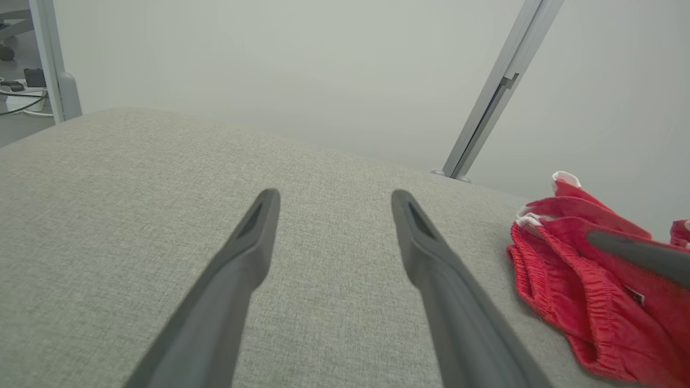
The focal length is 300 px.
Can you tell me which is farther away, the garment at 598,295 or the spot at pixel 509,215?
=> spot at pixel 509,215
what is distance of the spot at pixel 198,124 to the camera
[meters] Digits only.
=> 0.407
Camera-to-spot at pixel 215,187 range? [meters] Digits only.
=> 0.280
